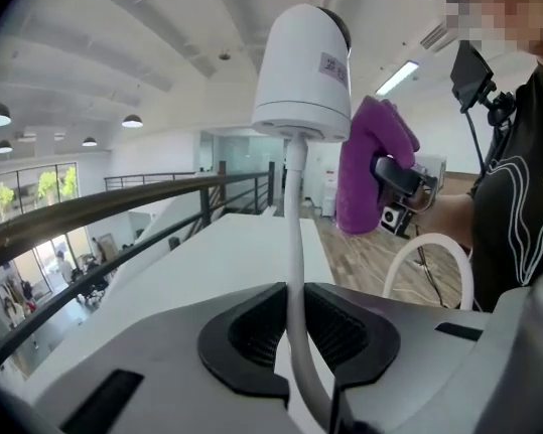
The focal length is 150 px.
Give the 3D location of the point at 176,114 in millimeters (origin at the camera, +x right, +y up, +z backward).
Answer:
(-3228, 3288, -4079)

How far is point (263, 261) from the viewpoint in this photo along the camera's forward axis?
563 mm

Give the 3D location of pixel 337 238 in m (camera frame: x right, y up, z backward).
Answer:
(1.251, -0.415, -2.697)

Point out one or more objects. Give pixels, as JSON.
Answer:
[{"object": "cable", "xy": [295, 246]}]

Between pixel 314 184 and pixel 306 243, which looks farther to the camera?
pixel 314 184

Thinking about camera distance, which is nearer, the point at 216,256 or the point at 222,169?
the point at 216,256

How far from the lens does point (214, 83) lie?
11.765 ft

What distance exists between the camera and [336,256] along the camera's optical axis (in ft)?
6.90

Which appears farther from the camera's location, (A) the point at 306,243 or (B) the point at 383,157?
(A) the point at 306,243

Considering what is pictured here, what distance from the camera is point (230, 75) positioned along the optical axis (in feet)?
11.00

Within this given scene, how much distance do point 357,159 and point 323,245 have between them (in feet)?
8.25

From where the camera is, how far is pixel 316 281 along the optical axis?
0.44 meters

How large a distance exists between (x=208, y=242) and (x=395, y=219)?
2.305 feet

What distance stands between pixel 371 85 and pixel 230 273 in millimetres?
4959

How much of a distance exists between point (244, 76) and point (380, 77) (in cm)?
363.2

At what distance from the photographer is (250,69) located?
3090 millimetres

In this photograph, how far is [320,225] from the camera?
3.36 m

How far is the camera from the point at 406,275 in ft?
5.15
